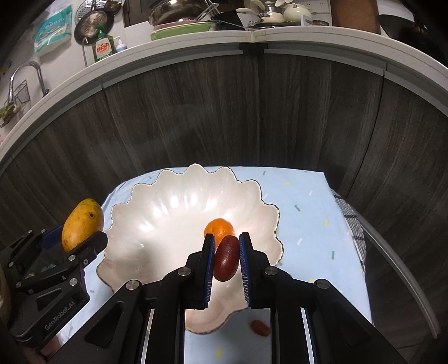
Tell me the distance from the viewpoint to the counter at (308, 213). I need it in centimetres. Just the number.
29.5
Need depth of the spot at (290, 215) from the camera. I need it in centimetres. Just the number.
30.1
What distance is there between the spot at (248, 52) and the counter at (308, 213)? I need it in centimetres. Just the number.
47.2
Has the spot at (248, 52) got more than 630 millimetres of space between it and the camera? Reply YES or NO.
NO
